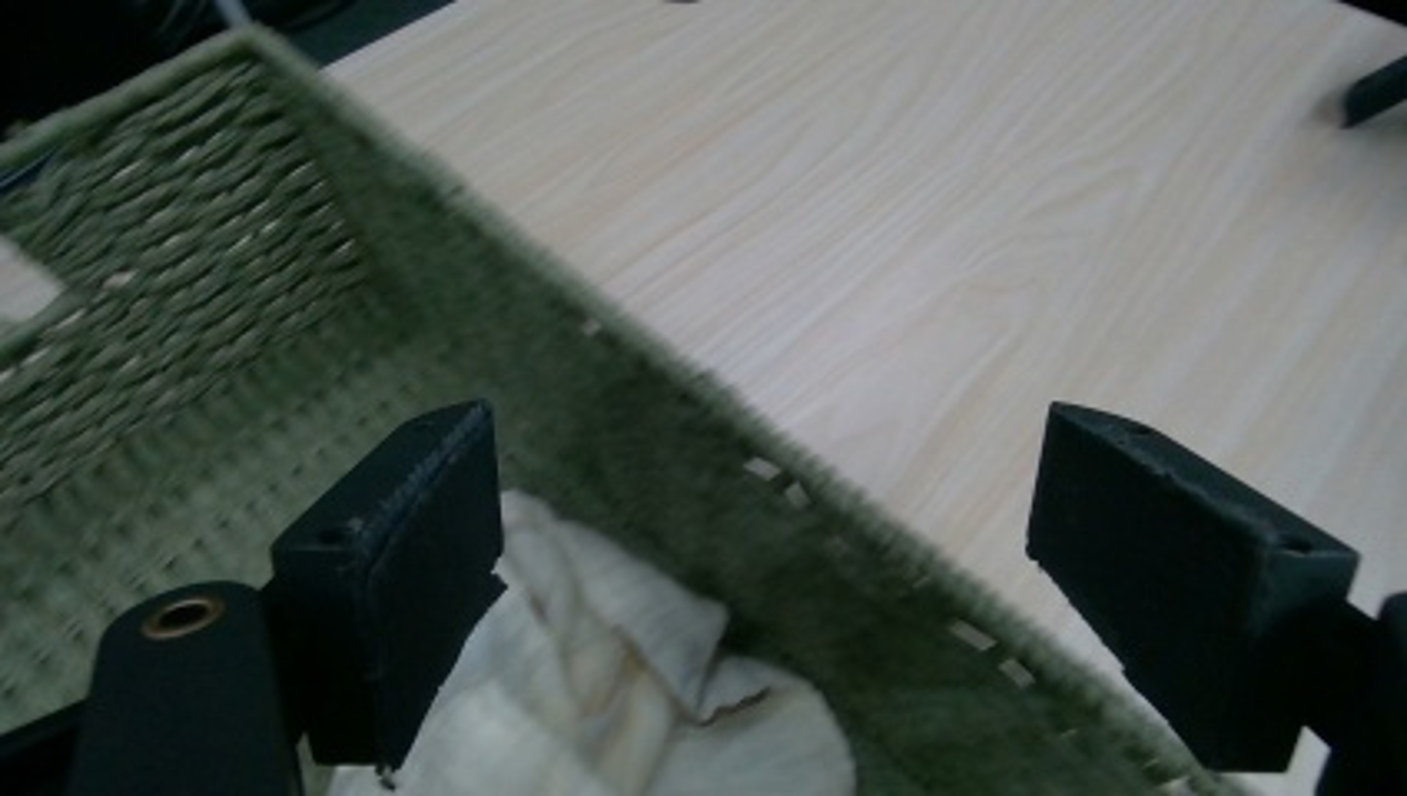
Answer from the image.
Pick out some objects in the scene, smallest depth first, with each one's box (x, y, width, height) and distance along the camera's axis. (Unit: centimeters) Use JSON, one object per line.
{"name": "white cloth", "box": [395, 494, 461, 302], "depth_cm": 21.2}
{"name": "green woven basket", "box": [0, 30, 1228, 766], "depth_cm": 27.5}

